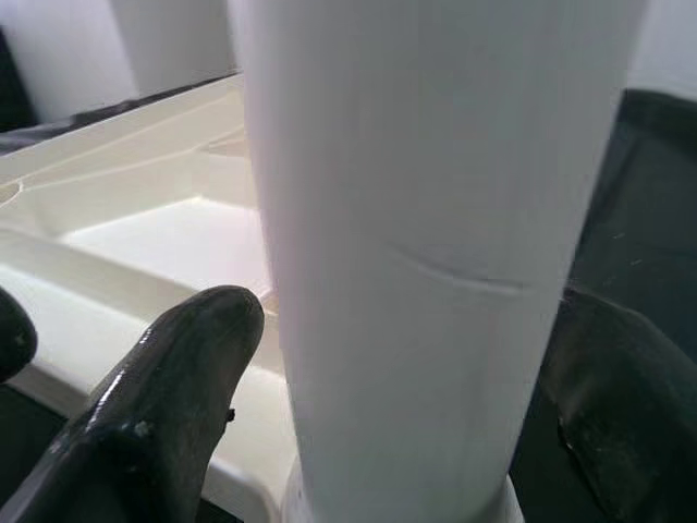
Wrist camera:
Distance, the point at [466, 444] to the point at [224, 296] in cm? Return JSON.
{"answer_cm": 5.2}
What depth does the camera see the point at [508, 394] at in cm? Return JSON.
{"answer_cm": 6.8}
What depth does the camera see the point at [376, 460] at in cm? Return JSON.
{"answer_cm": 6.7}
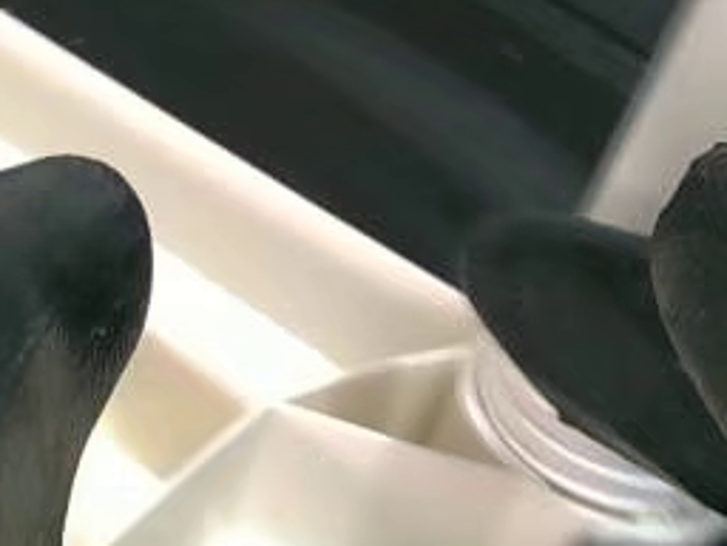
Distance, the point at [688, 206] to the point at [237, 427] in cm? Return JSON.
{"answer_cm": 9.8}
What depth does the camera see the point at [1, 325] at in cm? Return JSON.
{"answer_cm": 6.9}
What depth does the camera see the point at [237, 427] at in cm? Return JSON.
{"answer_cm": 18.0}
